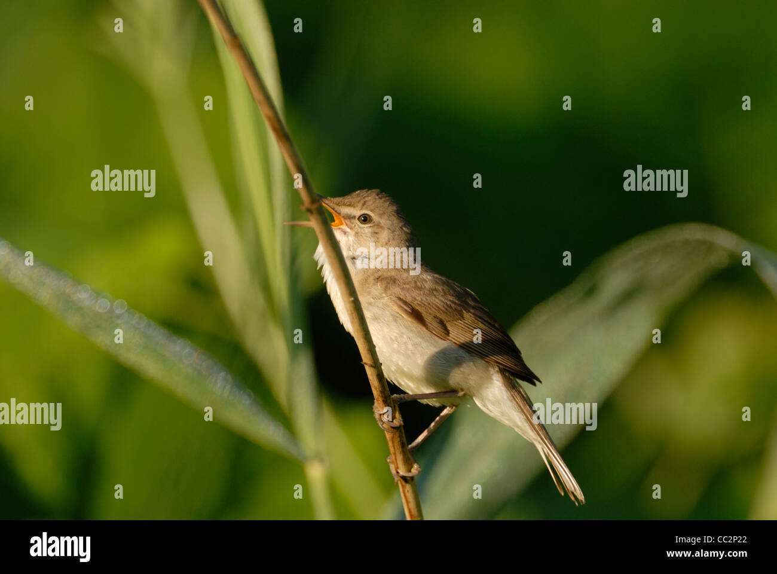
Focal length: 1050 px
Is the surface at [321, 130] more in the foreground than the small brown bird at [431, 327]? Answer yes or no. Answer: Yes
I'd like to know the distance between the small brown bird at [431, 327] and the surface at [676, 363]. (Unit: centimetres) Round it. Answer: 8 centimetres
Which one is more in the foreground, the surface at [676, 363] or the surface at [146, 489]? Answer: The surface at [146, 489]
From the surface at [146, 489], how far is the surface at [663, 168]? (Unit: centimetres) Round it. Answer: 17 centimetres
From this vantage point, how far off is the surface at [663, 168]? (Unit: centimetres) Round it. Answer: 30 centimetres
